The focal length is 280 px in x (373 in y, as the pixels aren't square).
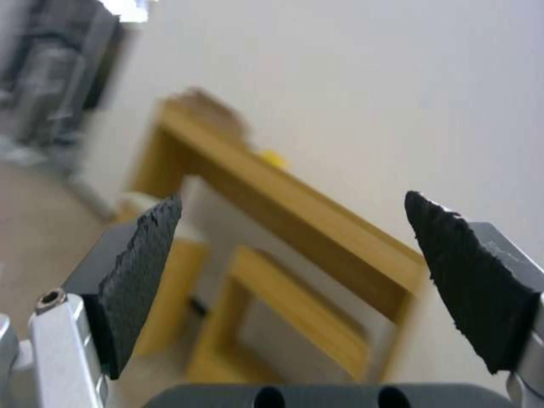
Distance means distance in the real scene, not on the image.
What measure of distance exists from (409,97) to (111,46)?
220.0 cm

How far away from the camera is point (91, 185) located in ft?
7.024

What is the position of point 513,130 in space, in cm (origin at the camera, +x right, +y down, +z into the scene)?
(104.1, -24.1, 120.3)

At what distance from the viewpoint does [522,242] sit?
114.0cm

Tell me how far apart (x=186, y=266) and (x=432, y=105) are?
127.4cm

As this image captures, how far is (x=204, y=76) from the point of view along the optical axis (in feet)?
6.031

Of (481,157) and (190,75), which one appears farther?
(190,75)

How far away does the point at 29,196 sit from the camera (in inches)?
68.26

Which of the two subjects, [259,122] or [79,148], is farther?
[79,148]

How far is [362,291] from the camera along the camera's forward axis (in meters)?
1.353

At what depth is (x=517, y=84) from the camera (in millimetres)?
1216

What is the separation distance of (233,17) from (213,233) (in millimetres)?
1058

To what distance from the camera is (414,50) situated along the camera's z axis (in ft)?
4.468

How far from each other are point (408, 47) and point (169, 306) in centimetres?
145.4

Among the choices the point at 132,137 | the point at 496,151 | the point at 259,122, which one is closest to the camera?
the point at 496,151

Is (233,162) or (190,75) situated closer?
(233,162)

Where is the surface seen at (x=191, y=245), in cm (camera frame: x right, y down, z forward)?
(-34.8, 12.9, 117.9)

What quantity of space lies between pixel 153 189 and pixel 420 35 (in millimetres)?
1497

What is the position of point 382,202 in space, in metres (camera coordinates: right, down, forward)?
(0.533, -0.008, 1.357)

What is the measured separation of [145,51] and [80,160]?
2.806 feet

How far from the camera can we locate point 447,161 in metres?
1.276

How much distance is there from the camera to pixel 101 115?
2.185 m

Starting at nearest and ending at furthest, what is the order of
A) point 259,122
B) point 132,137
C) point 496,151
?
point 496,151
point 259,122
point 132,137
